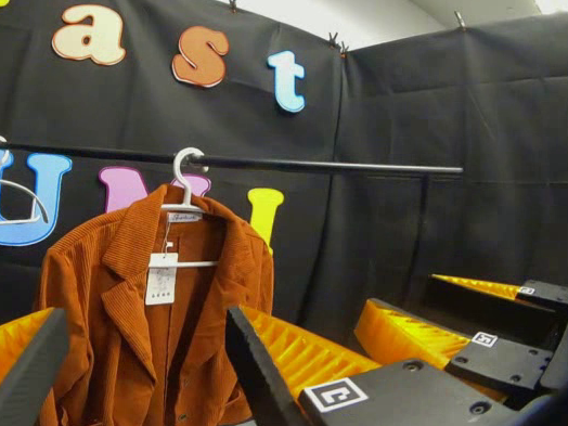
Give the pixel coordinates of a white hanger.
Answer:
(188,195)

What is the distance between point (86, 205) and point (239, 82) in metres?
0.673

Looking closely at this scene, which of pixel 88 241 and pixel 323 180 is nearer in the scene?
pixel 88 241

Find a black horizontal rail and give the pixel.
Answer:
(324, 166)

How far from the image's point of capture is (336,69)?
3.955 feet

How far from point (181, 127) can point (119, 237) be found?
69.2cm

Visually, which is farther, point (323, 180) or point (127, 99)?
point (323, 180)

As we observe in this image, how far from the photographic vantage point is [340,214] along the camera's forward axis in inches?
52.22

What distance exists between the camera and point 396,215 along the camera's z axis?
1.147 meters

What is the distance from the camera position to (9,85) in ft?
2.137

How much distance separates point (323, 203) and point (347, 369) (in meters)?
1.223

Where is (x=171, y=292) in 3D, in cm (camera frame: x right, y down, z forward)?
(-15.6, 13.7, 48.7)

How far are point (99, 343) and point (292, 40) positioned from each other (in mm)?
1252

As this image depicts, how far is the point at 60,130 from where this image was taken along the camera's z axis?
2.537 ft

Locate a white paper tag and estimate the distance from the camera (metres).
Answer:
(162, 284), 0.473 metres

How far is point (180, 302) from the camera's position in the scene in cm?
50.5

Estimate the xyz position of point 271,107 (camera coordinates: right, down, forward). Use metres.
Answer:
(-0.030, -0.399, 1.136)

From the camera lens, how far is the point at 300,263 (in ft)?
4.387

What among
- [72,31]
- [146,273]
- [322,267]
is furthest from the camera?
[322,267]

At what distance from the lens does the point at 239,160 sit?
0.470 metres
